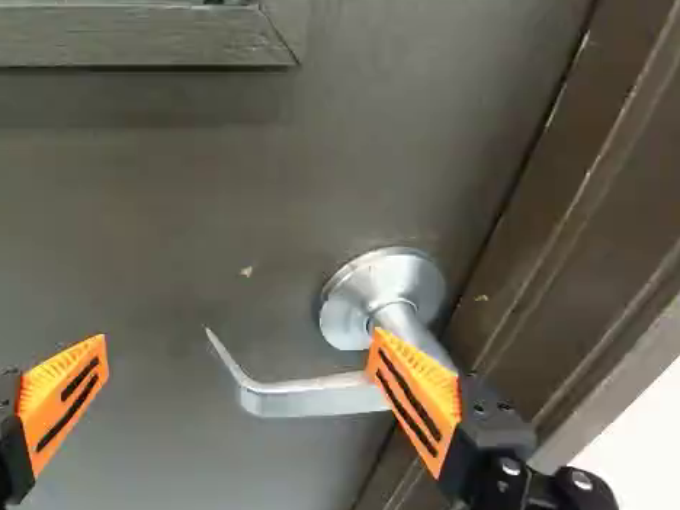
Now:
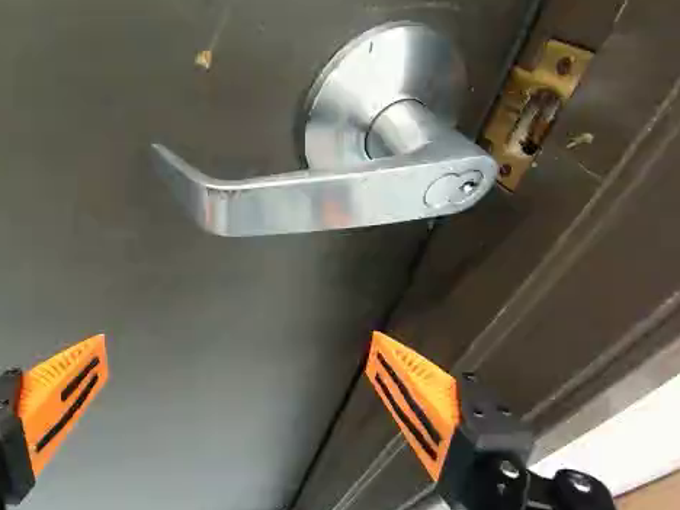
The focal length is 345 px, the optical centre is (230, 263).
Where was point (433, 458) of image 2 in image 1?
on the gripper
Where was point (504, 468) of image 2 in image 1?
on the gripper
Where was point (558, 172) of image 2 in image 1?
[473, 314]
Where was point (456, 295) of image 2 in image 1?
hidden
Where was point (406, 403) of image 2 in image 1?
on the gripper
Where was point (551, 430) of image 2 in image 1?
hidden
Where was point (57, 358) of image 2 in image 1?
on the gripper
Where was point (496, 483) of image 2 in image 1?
on the gripper
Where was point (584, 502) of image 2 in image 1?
on the gripper
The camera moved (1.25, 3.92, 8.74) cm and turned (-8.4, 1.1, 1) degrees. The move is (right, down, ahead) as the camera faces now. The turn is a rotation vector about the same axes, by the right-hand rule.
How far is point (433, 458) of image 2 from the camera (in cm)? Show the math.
Same point in image 1: it moves with the camera, so can't triangulate
Depth by eye ≈ 12.4 cm
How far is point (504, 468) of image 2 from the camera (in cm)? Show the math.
Same point in image 1: it moves with the camera, so can't triangulate
Depth by eye ≈ 10.2 cm
